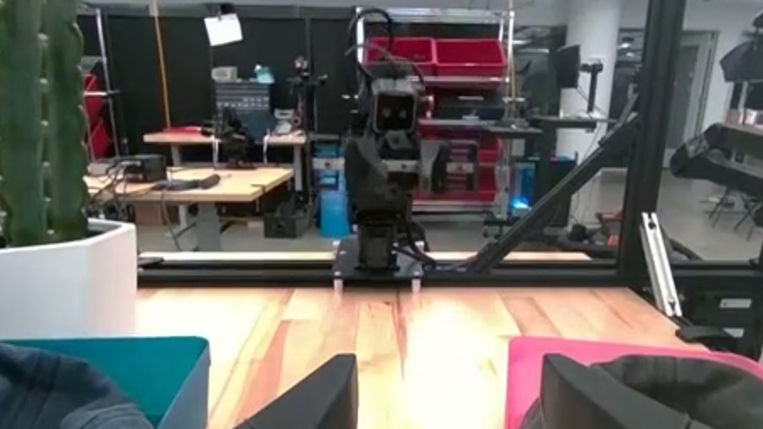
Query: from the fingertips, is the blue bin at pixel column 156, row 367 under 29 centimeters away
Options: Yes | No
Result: No
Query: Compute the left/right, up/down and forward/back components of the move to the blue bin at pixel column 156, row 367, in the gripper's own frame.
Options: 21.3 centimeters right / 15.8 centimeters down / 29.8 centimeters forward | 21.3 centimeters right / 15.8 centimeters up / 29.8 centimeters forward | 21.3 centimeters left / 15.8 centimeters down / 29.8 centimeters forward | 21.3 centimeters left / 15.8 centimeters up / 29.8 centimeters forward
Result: 21.3 centimeters left / 15.8 centimeters down / 29.8 centimeters forward
